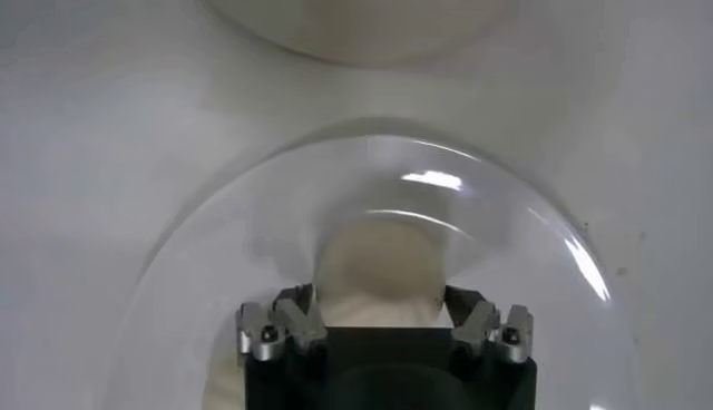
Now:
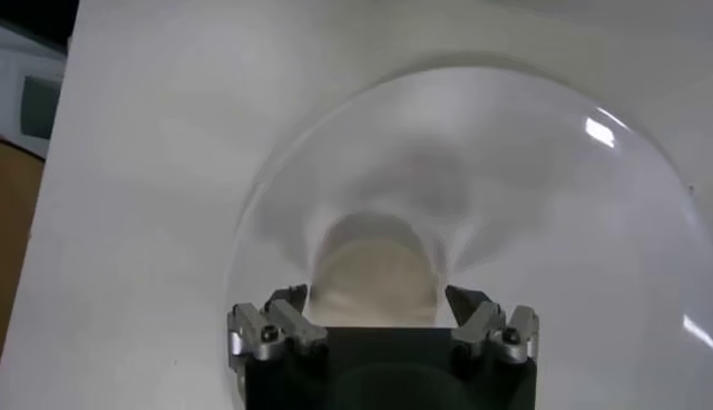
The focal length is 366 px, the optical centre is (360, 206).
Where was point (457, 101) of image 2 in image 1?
[343, 171]
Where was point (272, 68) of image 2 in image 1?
[153, 156]
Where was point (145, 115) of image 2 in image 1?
[9, 220]
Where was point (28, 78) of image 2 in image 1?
out of view
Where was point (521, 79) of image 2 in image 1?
[403, 143]
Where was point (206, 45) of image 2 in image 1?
[80, 139]
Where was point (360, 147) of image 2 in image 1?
[248, 229]
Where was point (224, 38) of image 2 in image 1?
[99, 130]
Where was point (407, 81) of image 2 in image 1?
[287, 158]
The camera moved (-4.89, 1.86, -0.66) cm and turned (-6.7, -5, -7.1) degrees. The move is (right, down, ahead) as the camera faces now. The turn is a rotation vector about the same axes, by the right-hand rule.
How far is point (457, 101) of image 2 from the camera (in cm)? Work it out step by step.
Same point in image 1: (343, 171)
Lens distortion: small
Without the rotation = (343, 171) rotated by (6.7, 5, 7.1) degrees = (382, 127)
Shift in x = 382 - 457 = -75 px
Pixels from centre = 382 - 360 = 22 px
Depth = (focal length × move right - pixels from centre × move ahead) / shift = (366 × (-4.89) - 22 × (-0.66)) / (-75) = (-1789.74 - (-14.52)) / (-75) = -1775.22 / (-75) = 23.7 cm
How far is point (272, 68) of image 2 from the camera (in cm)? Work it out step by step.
Same point in image 1: (153, 156)
Lens distortion: small
Without the rotation = (153, 156) rotated by (6.7, 5, 7.1) degrees = (199, 92)
Shift in x = 199 - 272 = -73 px
Pixels from centre = 199 - 360 = -161 px
Depth = (focal length × move right - pixels from centre × move ahead) / shift = (366 × (-4.89) - (-161) × (-0.66)) / (-73) = (-1789.74 - 106.26) / (-73) = -1896 / (-73) = 26.0 cm
